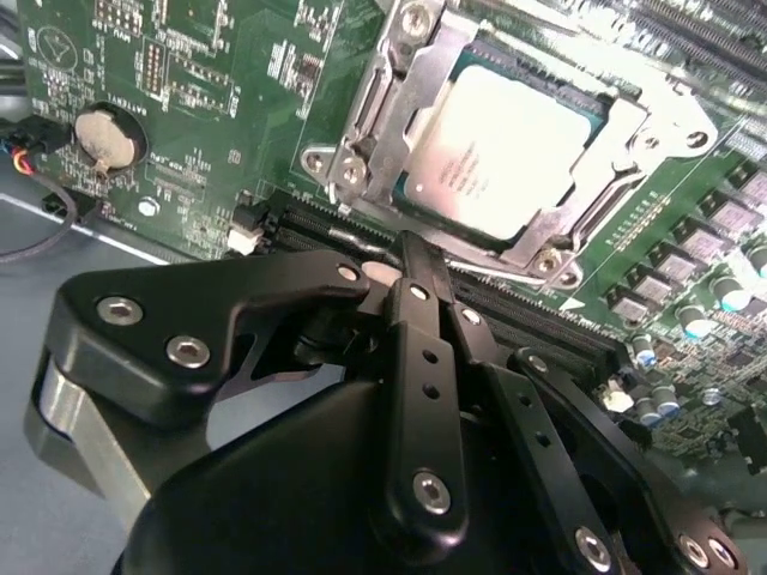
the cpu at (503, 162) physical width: 4.4 centimeters.
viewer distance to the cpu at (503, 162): 13.5 centimeters.
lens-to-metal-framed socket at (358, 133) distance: 13.8 centimeters.
